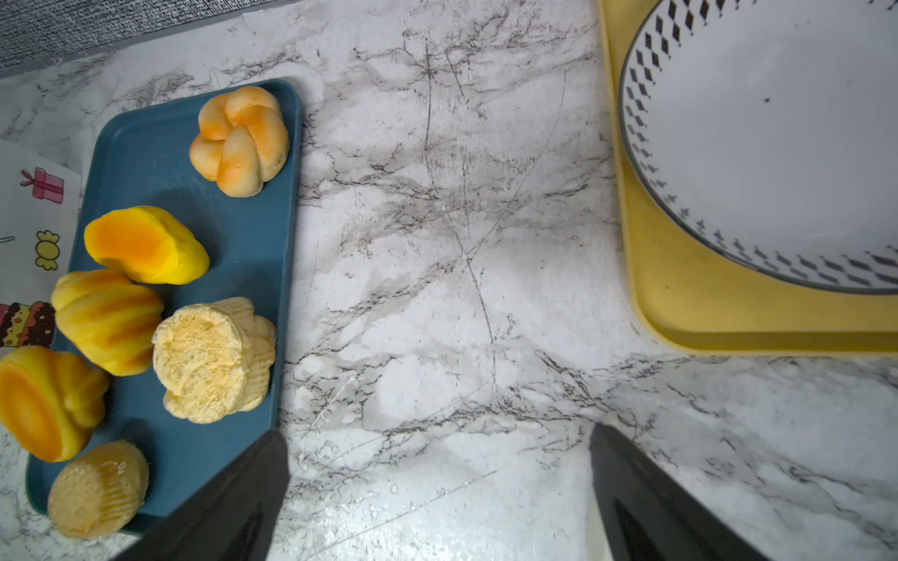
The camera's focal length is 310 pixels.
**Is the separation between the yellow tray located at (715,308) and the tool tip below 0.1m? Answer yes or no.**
No.

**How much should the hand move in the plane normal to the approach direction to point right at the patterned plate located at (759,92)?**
Right 20.9cm and up 9.4cm.

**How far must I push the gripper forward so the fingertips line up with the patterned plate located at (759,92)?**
Approx. 17.2cm.

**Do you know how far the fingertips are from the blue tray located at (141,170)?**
Approx. 43.9cm.

